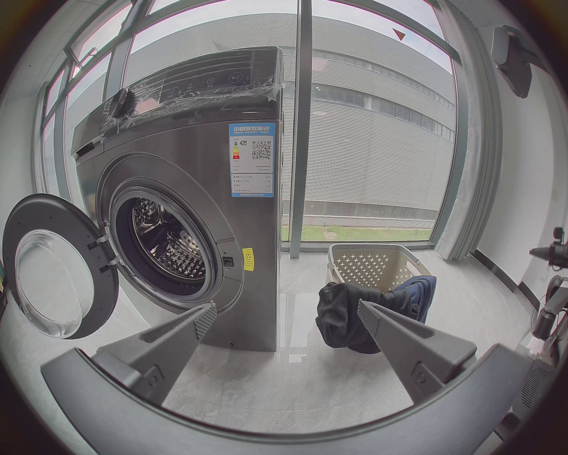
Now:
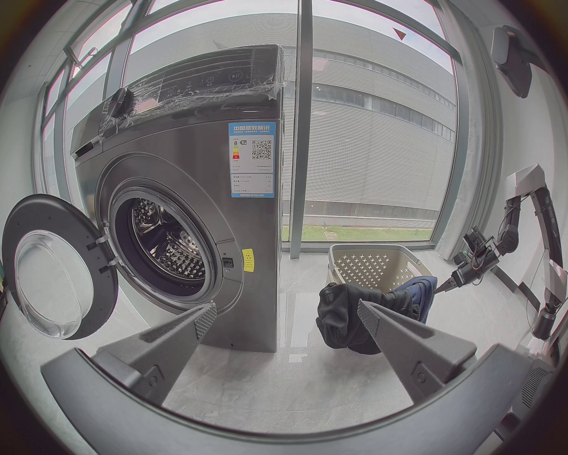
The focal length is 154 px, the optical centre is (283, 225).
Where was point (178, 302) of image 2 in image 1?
[178, 302]
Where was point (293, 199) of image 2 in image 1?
[293, 199]
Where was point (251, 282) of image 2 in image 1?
[251, 281]
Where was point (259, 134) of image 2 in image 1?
[259, 135]
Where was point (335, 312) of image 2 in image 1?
[334, 311]
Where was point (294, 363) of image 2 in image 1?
[294, 362]
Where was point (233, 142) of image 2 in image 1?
[233, 143]
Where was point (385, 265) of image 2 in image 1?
[384, 265]
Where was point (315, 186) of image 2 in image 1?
[313, 186]
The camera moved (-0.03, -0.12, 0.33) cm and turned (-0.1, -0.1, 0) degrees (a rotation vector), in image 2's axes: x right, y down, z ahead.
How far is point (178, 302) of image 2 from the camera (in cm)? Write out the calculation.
Match in image 1: (178, 302)
Lens distortion: too large to triangulate
Depth ≈ 36.8 cm
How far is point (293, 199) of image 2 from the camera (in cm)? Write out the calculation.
Match in image 1: (293, 199)
Lens distortion: small
Without the rotation = (293, 199) rotated by (0.1, 0.1, 0) degrees = (293, 199)
Parallax in x = 293 - 293 = 0 px, too small to triangulate
Depth ≈ 89.3 cm
